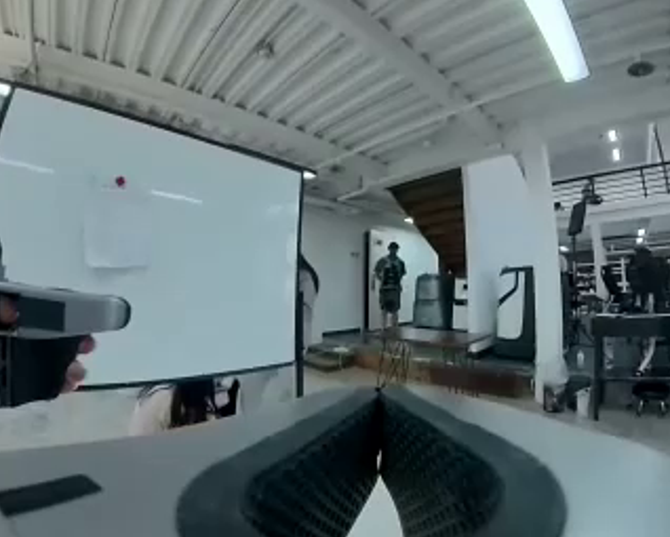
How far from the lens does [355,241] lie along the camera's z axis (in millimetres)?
5720

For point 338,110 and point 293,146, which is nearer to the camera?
point 338,110

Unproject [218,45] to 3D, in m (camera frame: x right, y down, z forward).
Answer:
(-0.950, -1.675, 2.062)

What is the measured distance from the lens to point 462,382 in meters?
3.43

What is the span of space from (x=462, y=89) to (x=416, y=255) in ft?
12.12

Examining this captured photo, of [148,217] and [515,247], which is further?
[515,247]

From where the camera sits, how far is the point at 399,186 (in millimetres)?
4799

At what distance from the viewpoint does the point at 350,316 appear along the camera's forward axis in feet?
18.45

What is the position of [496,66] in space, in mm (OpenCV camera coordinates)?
(1296, -1648, 2079)

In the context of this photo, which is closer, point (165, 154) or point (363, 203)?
point (165, 154)

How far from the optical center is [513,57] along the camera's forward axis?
6.376ft

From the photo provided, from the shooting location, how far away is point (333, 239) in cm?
553.3

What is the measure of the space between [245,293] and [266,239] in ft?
0.83

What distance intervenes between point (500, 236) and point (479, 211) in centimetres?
53.9

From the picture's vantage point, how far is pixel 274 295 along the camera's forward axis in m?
1.41

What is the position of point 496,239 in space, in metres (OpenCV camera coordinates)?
(2.088, -0.354, 3.800)

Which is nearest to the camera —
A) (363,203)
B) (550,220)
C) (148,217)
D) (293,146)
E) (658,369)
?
(148,217)

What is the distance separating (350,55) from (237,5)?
0.94 m

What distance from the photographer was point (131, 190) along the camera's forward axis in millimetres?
996

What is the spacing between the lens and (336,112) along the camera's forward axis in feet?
10.12

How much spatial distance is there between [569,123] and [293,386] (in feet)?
11.52

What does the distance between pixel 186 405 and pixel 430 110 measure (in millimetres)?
3227

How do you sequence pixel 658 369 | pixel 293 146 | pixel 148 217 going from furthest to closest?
pixel 293 146 > pixel 658 369 > pixel 148 217
